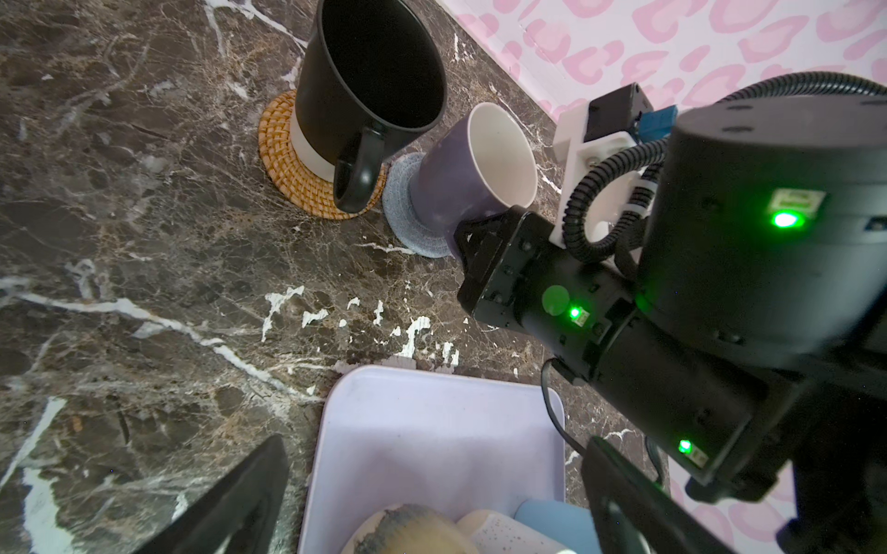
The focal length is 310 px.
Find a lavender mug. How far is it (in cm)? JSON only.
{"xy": [476, 176], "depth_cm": 23.1}
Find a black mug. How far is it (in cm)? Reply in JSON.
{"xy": [361, 129], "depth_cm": 18.2}
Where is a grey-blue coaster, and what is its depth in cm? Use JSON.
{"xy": [417, 237], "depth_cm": 30.4}
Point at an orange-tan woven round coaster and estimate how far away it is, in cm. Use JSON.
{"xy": [303, 187], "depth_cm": 24.5}
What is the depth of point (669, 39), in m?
0.438
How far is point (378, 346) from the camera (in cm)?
26.8
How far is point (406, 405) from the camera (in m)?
0.271
